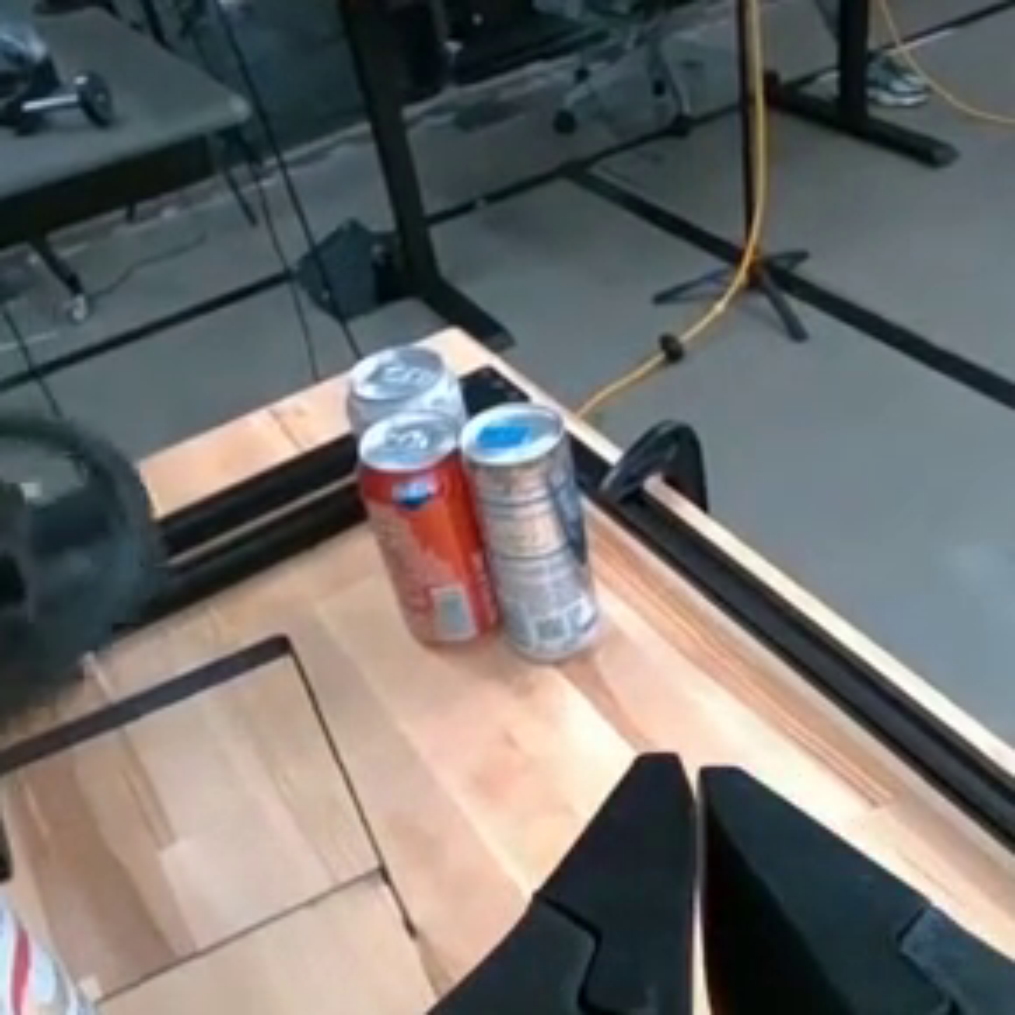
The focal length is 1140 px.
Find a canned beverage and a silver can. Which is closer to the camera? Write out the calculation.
Canned beverage: pixel (512, 435), depth ≈ 55.3 cm
Silver can: pixel (397, 383), depth ≈ 62.7 cm
Depths: 55.3 < 62.7
Answer: canned beverage
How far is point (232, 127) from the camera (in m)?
0.98
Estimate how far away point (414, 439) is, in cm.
58.2
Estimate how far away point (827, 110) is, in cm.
344.1
